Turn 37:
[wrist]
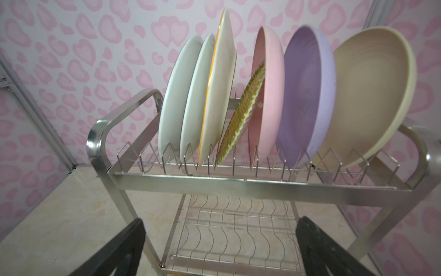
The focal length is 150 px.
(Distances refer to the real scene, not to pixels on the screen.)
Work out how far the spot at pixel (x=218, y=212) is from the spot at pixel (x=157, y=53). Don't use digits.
fifty-five centimetres
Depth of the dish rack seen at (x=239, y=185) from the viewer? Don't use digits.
nineteen centimetres
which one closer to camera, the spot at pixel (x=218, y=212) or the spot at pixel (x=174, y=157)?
the spot at pixel (x=174, y=157)
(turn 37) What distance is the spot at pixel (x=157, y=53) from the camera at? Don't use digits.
fifty-three centimetres
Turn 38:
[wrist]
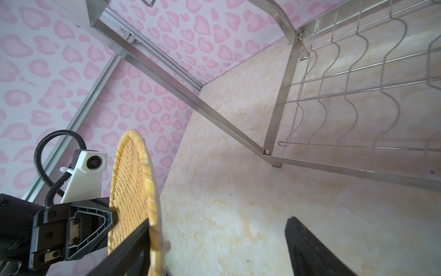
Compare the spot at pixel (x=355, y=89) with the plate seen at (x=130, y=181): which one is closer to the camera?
the plate seen at (x=130, y=181)
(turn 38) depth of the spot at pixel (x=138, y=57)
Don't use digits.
sixteen centimetres
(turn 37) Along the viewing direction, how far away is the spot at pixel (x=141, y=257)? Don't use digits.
forty-four centimetres
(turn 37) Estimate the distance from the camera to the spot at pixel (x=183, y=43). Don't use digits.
fifty-one centimetres
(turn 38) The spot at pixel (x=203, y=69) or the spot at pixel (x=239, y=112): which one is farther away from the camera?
the spot at pixel (x=203, y=69)
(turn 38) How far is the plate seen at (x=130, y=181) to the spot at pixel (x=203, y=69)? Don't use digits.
seventy-three centimetres
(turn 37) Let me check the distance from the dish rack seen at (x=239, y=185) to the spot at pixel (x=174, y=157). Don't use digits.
ten centimetres
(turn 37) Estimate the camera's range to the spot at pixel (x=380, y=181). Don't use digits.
eighteen centimetres
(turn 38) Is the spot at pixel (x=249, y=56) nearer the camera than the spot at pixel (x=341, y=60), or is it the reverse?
the spot at pixel (x=341, y=60)
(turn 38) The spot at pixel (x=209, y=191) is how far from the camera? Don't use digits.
forty-five centimetres
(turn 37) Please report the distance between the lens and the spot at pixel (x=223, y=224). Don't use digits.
fifty-one centimetres
